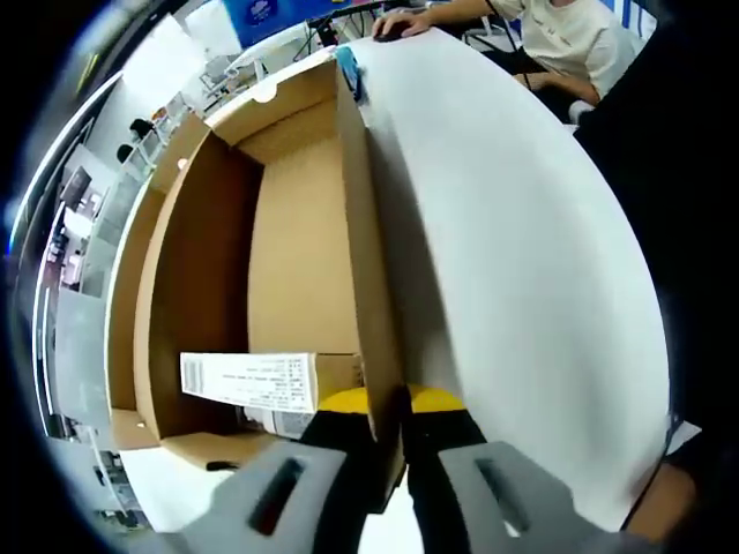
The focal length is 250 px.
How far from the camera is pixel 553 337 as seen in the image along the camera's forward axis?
0.137 metres

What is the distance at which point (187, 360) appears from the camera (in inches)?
4.79

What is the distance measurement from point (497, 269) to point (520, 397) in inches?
3.59

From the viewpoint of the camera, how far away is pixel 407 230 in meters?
0.185

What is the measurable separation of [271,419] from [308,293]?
0.100m

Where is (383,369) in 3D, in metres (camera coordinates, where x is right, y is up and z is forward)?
(-0.001, -0.041, 0.107)

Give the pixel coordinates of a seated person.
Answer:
(553, 35)

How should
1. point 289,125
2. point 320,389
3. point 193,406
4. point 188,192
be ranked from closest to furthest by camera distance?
point 320,389, point 193,406, point 188,192, point 289,125

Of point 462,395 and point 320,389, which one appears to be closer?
point 320,389

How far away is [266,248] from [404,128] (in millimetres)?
187

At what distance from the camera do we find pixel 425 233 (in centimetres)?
18.1

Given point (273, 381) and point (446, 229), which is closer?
point (273, 381)

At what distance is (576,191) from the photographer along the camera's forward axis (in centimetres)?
16.1

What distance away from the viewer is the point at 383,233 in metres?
0.189

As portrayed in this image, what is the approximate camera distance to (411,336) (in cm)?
16.1

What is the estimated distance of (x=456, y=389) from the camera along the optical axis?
144 mm

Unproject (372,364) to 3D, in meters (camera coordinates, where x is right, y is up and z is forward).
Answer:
(-0.005, -0.033, 0.094)

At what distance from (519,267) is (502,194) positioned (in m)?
0.064
